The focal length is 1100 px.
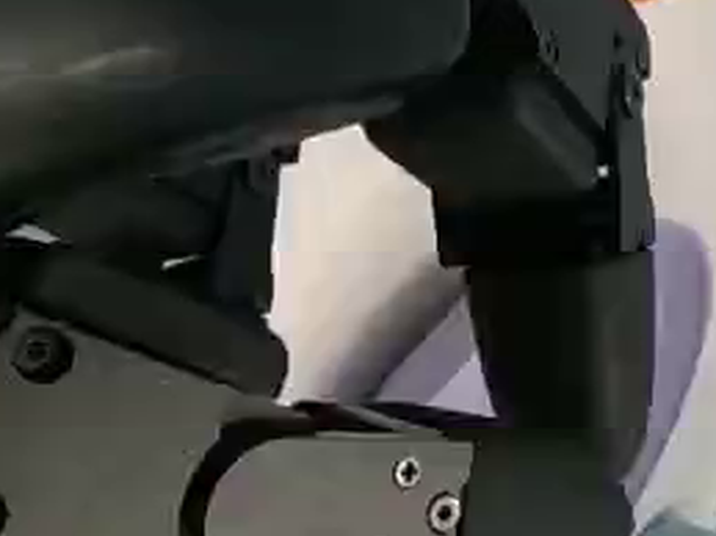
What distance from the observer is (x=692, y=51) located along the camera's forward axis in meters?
0.336

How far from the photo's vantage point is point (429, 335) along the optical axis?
27.9 cm

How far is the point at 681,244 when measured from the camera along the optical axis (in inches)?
13.45

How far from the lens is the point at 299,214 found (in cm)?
23.6

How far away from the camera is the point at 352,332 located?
10.63 inches
